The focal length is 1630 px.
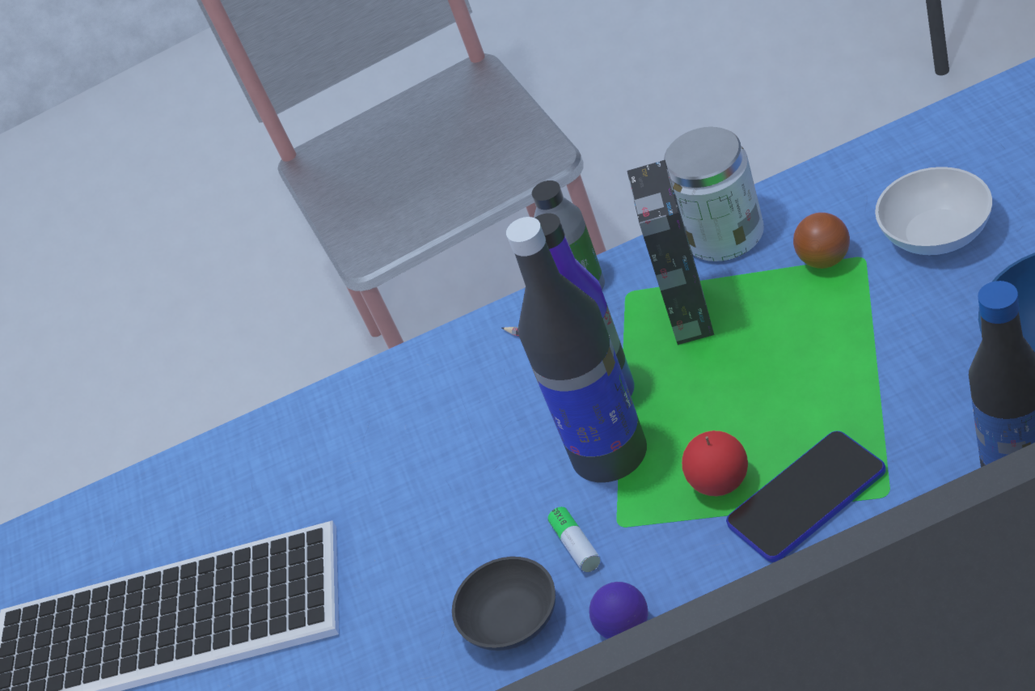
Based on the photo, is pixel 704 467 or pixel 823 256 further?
pixel 823 256

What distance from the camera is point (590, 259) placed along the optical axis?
1.710m

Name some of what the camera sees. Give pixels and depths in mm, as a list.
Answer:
- keyboard (175, 616): 1581 mm
- jar (715, 193): 1647 mm

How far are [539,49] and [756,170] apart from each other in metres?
0.715

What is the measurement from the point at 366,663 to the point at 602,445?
296 mm

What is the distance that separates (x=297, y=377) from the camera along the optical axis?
3175mm

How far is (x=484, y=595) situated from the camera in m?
1.500

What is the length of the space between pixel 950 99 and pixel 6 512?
6.819 feet

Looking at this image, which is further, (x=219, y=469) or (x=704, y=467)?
(x=219, y=469)

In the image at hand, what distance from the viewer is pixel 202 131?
3848mm

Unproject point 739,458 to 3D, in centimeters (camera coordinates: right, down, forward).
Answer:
(20.1, 10.2, 148.2)

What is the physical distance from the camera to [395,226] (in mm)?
2665

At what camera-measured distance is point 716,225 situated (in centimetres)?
167.7

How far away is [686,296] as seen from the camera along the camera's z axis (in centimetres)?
160.9

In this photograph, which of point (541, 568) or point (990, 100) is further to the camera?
point (990, 100)

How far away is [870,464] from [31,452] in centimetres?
218.8

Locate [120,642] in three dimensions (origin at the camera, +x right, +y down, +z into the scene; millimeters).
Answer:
(-383, 287, 1579)

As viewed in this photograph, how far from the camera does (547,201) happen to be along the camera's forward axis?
64.98 inches
